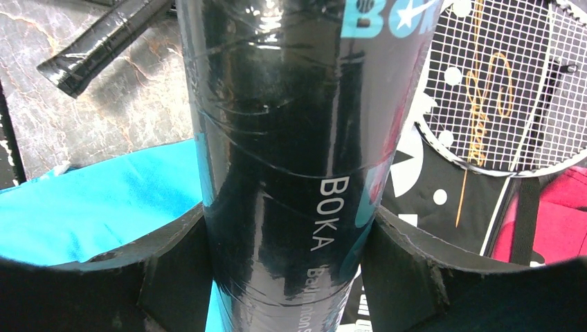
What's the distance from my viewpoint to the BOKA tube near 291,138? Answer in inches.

Roughly 2.6 inches.

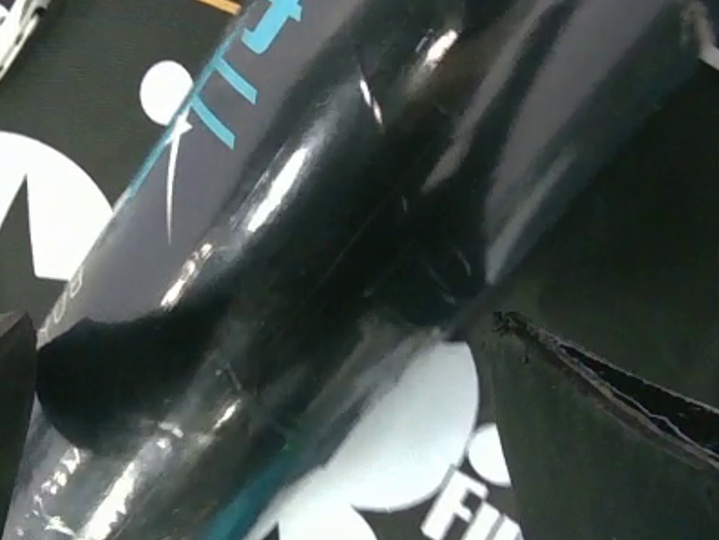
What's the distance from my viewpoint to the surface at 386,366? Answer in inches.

Roughly 5.4 inches.

